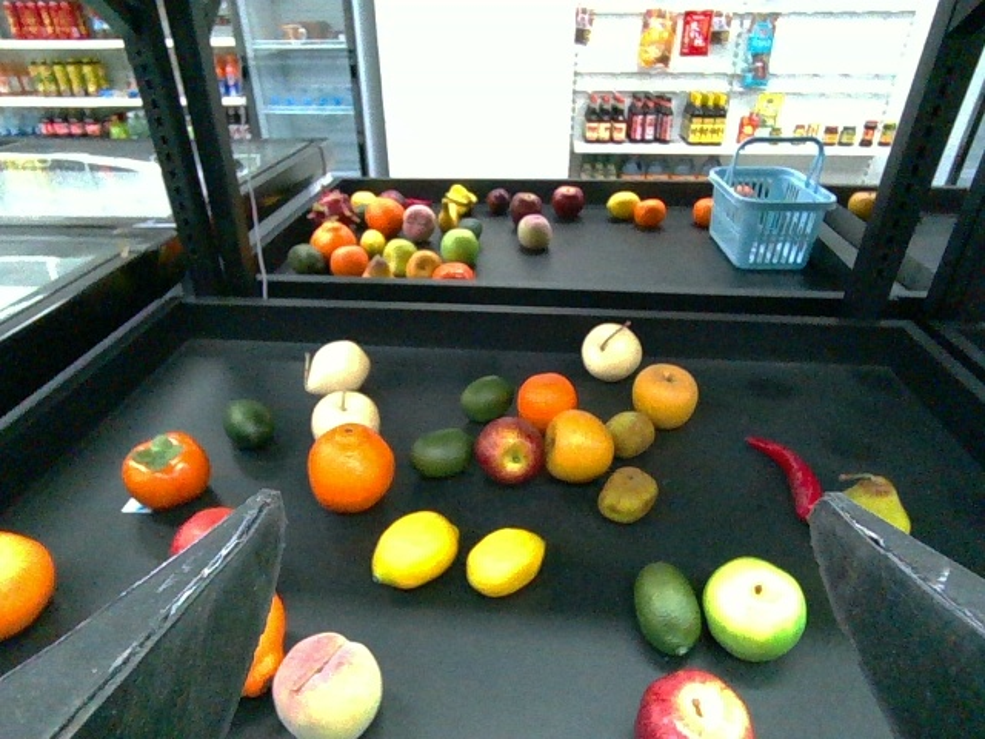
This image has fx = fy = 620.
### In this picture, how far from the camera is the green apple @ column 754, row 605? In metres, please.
0.534 metres

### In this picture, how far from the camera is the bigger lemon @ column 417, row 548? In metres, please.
0.600 metres

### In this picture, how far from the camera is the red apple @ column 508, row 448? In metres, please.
0.729 metres

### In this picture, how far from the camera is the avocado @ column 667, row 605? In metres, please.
0.552 metres

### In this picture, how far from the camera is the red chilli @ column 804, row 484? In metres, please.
0.727 metres

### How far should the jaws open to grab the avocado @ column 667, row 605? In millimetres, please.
56 millimetres

